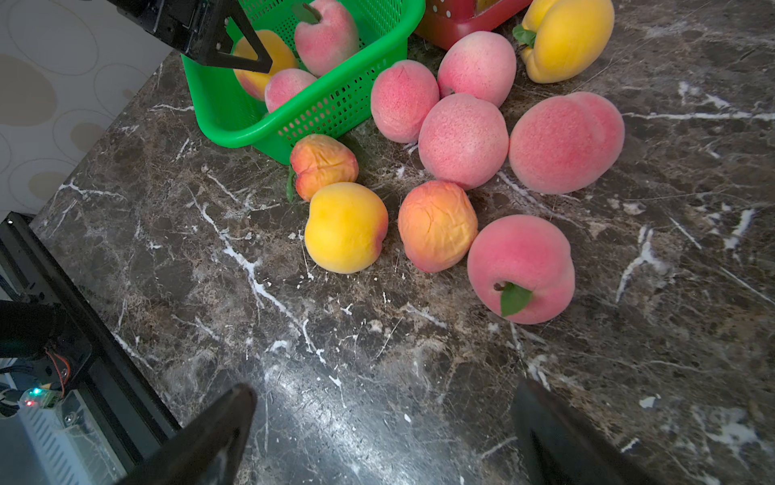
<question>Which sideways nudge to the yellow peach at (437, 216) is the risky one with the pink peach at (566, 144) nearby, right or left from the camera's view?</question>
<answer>right</answer>
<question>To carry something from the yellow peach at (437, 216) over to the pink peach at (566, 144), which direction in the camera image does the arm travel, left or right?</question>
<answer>right</answer>
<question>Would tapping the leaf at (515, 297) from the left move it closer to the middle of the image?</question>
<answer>no</answer>
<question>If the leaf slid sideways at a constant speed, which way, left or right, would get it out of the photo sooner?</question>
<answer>right</answer>
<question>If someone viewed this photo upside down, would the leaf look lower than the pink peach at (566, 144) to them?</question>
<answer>no</answer>
